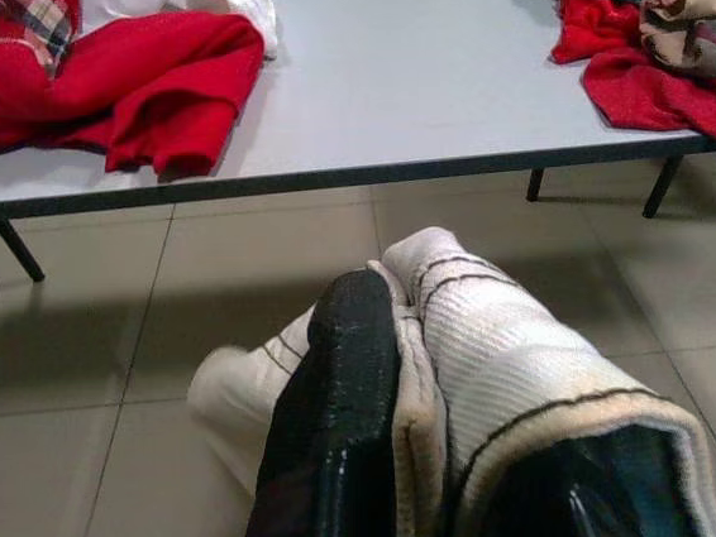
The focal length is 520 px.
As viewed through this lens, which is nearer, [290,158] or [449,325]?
[449,325]

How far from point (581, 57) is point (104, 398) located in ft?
3.407

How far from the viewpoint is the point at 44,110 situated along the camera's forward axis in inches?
13.04

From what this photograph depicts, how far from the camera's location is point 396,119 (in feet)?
1.234

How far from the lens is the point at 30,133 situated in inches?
13.84

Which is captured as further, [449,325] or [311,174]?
[311,174]

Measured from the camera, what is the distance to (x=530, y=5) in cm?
52.4

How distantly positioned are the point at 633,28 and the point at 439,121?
0.700 feet

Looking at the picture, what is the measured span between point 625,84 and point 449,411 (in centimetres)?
42.0

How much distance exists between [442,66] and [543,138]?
128mm

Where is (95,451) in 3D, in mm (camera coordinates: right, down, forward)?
(-490, 342, 985)

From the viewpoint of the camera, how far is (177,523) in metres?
0.890

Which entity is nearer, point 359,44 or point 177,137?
point 177,137

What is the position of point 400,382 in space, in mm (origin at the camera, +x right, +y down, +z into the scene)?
(5, 14, 64)

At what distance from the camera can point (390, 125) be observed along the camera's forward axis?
14.60 inches

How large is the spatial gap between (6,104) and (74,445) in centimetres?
85.7

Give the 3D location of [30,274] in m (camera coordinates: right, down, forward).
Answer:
(-0.771, 0.014, 1.238)

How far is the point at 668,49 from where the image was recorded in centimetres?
39.4

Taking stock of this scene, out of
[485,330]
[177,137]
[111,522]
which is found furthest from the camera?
[111,522]

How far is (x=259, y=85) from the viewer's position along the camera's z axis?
419 millimetres

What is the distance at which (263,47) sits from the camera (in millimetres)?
425

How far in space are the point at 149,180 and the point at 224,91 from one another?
81 mm

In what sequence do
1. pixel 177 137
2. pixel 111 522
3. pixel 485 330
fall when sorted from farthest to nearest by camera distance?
pixel 111 522 → pixel 177 137 → pixel 485 330
